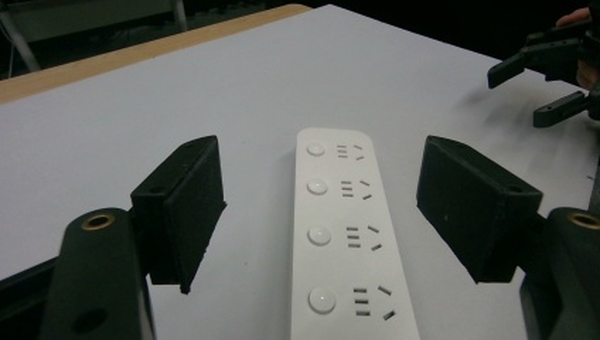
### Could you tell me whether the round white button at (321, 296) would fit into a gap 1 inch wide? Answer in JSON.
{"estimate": true}

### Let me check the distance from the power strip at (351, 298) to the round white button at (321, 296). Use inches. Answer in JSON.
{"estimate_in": 0.7}

